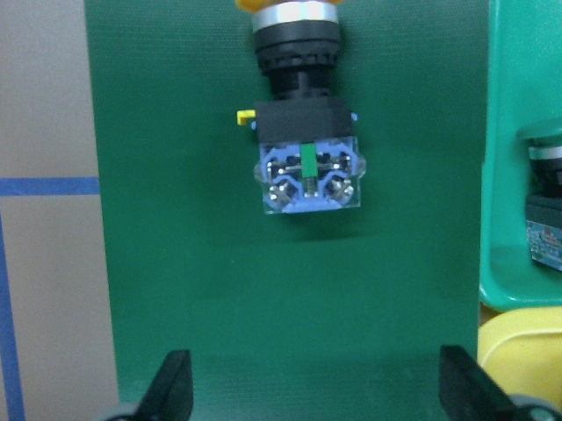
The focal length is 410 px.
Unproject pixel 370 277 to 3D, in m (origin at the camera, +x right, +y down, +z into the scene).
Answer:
(0.035, 0.027, 0.164)

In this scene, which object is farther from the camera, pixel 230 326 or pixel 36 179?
pixel 36 179

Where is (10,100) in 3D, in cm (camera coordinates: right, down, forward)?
(-14.9, -6.0, 22.1)

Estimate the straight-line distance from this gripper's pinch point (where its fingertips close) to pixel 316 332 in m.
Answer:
0.011

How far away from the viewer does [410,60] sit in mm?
153

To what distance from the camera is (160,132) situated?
0.511 ft

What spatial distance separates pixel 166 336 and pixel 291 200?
0.079 meters

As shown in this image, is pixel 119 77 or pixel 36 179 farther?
pixel 36 179

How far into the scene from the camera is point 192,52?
0.500 ft

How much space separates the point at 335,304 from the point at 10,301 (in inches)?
7.60

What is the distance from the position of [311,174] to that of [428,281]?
0.070m

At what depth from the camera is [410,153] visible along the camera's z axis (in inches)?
6.22

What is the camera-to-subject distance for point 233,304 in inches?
6.50

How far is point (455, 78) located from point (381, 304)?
0.304 feet

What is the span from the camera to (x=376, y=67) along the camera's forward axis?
154 millimetres

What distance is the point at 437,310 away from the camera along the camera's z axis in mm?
166

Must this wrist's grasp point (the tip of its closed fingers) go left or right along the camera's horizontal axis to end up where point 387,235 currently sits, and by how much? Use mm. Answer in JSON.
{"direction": "right", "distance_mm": 30}

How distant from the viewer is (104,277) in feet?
0.772

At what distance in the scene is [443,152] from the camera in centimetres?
15.8

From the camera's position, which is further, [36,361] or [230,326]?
[36,361]

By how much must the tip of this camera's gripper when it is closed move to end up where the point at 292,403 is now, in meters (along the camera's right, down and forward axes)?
(-0.008, 0.023, 0.011)

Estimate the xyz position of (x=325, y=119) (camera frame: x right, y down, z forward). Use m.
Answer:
(0.014, -0.030, 0.134)

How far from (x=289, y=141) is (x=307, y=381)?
0.101m

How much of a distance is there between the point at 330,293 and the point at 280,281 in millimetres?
21

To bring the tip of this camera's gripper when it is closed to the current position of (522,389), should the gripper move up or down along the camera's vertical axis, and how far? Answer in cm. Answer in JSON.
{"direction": "down", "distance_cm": 5.1}
